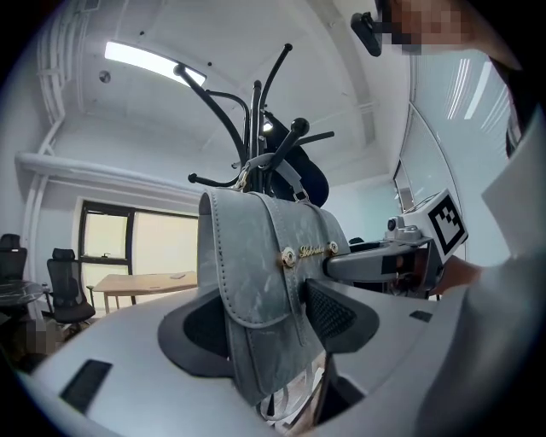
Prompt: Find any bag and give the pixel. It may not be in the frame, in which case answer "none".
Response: (255, 290)

